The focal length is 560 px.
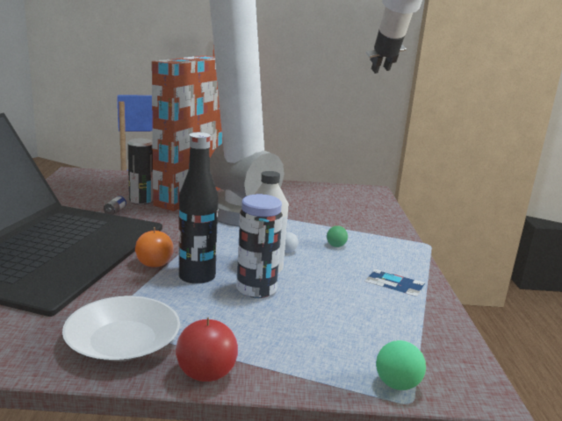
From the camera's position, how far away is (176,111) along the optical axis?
1.08 meters

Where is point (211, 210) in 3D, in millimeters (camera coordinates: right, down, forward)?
(-105, 1, 834)

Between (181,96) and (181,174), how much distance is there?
16.3 cm

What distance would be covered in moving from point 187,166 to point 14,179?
336 millimetres

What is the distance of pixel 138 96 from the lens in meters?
2.76

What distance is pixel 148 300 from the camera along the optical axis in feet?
2.51

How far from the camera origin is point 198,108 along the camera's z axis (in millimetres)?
1149

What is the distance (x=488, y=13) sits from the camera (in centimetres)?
227.6

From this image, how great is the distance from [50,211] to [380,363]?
0.72m

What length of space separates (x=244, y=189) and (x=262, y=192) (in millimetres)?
184

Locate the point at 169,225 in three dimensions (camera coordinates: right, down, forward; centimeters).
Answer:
(-21.7, 3.0, 107.7)

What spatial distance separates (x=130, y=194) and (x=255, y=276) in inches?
18.31

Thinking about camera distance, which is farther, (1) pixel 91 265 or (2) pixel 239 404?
(1) pixel 91 265

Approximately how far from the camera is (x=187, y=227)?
0.84 m

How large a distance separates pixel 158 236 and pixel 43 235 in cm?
23.3

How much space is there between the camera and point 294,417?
62.7 centimetres

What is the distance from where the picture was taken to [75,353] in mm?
680

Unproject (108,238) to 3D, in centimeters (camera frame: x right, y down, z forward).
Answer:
(-30.7, 4.9, 97.4)

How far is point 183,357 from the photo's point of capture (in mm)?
625
